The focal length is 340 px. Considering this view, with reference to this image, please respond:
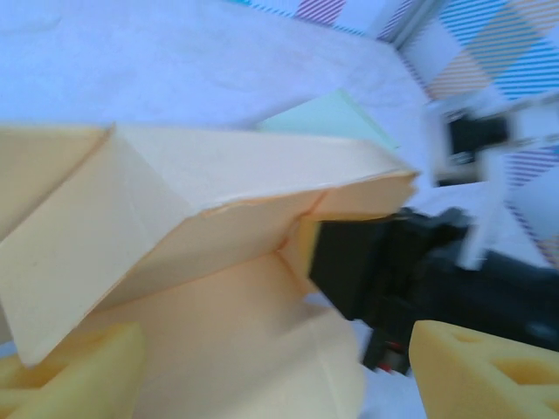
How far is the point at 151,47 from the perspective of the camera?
364 millimetres

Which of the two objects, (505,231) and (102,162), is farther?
(505,231)

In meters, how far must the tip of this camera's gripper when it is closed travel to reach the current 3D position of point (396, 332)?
0.078

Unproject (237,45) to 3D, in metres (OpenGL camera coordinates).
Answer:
(-0.048, 0.211, -0.436)

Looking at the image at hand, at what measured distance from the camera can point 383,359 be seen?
158mm

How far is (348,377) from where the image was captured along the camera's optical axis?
235mm

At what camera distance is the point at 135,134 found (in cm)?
9.1

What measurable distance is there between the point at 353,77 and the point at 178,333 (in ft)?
1.560

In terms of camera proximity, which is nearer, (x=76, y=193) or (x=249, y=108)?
(x=76, y=193)

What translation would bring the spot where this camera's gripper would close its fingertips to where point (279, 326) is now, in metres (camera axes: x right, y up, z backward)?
(0.002, -0.037, -0.122)

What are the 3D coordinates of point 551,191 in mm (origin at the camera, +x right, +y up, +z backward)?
(430, 30, -527)

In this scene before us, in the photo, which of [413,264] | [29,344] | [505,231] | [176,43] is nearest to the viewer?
[29,344]

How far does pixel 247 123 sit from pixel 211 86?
58 mm

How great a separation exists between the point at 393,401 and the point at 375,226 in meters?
0.174

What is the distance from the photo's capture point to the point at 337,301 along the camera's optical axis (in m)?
0.190

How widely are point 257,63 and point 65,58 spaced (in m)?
0.217

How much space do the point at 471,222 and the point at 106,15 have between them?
397 mm

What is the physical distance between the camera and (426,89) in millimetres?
687

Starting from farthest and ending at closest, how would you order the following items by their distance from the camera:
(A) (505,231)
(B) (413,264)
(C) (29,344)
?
1. (A) (505,231)
2. (B) (413,264)
3. (C) (29,344)

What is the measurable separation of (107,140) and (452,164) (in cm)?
13.6

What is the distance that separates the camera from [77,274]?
0.077 m

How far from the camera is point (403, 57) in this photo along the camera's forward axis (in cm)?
71.5

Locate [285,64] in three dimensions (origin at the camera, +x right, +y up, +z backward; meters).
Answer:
(0.014, 0.198, -0.463)

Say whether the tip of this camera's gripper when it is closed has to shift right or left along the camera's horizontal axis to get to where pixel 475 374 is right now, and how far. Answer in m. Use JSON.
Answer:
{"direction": "right", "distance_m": 0.038}

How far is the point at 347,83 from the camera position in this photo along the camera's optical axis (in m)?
0.511

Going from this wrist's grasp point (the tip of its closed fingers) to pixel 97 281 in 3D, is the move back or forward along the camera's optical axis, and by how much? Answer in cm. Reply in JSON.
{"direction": "back", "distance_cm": 1.7}
